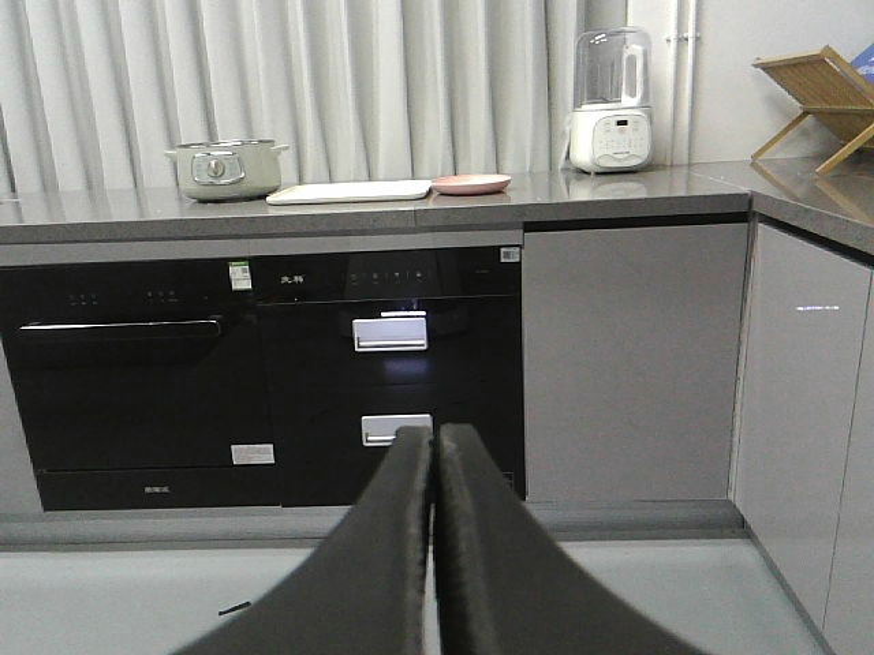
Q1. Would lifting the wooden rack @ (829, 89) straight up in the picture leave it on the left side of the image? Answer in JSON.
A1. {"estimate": "no"}

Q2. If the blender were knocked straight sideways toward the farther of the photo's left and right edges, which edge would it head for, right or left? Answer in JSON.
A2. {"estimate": "left"}

